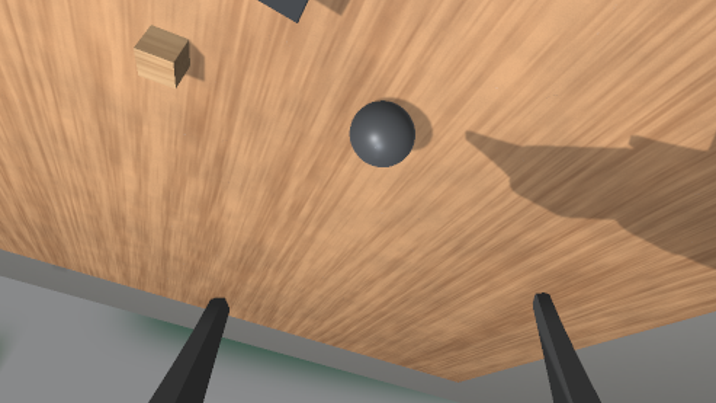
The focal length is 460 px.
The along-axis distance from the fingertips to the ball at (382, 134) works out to 6.0 inches.
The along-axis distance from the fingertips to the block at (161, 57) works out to 7.0 inches.
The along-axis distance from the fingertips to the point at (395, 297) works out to 10.8 inches.
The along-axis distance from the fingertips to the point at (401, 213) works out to 8.8 inches.
